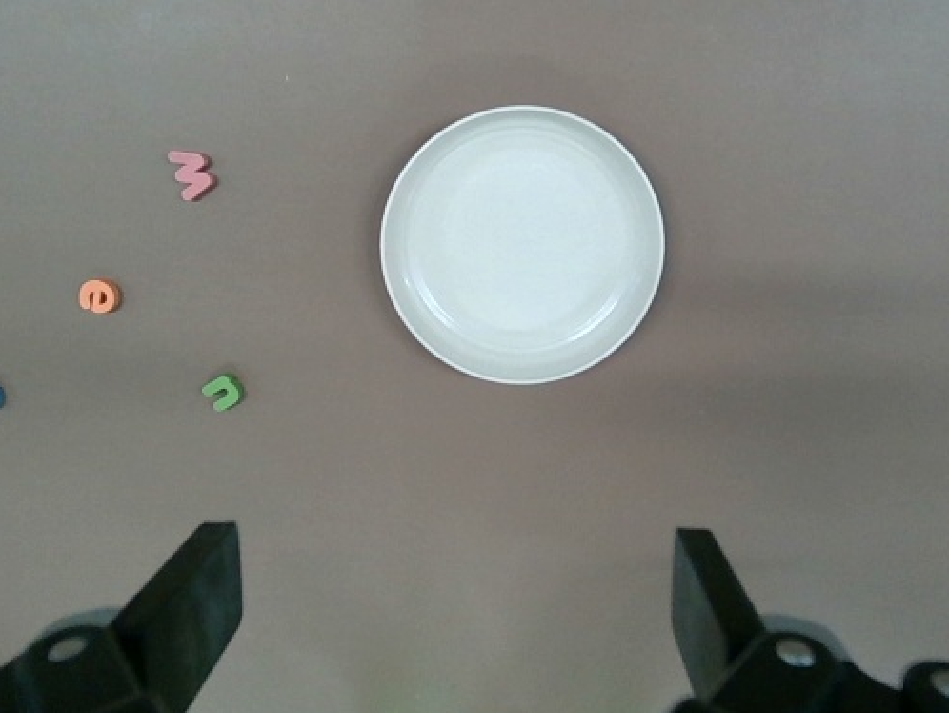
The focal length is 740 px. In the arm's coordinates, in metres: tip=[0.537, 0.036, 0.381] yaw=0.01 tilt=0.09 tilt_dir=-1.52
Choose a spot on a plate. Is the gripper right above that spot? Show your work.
Plate: pixel (521, 233)
Spot straight below the gripper: (489, 252)
Gap right in the picture ≈ 0.023 m
Gap up in the picture ≈ 0.014 m
Picture right, in the arm's axes = (cos(yaw), sin(yaw)) = (cos(0.01), sin(0.01)) = (1.000, 0.010)
Picture up, in the arm's axes = (-sin(yaw), cos(yaw)) = (-0.010, 1.000)
Move = gap right · picture right + gap up · picture up = 0.023 · (1.000, 0.010) + 0.014 · (-0.010, 1.000) = (0.023, 0.014) m
New position = tip + move = (0.537, 0.036) + (0.023, 0.014) = (0.560, 0.050) m
Distance to move = √(0.023² + 0.014²) = 0.027 m
Lined up (within 0.02 m)? 0.027 ≥ 0.02, so no
